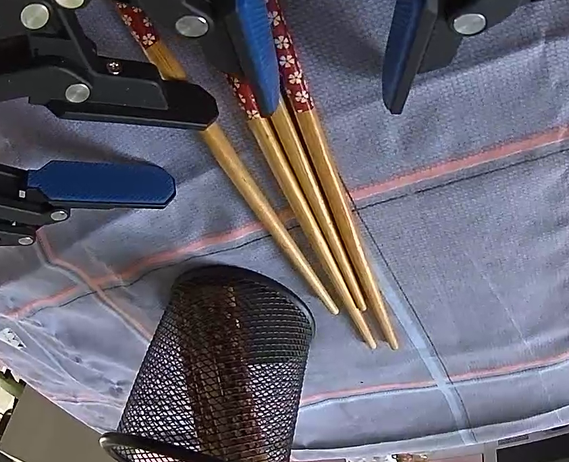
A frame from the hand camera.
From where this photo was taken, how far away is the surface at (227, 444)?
14.5 centimetres.

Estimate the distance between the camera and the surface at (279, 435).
16.5 centimetres.

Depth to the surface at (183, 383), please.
16.1 centimetres.

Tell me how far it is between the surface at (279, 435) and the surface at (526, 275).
13.3 centimetres.

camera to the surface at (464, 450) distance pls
197.9 centimetres.

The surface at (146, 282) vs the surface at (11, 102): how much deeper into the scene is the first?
6.4 centimetres.

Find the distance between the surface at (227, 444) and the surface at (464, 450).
241.5 centimetres.

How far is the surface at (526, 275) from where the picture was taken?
16.8 centimetres.

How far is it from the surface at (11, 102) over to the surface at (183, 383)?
15.0 centimetres.

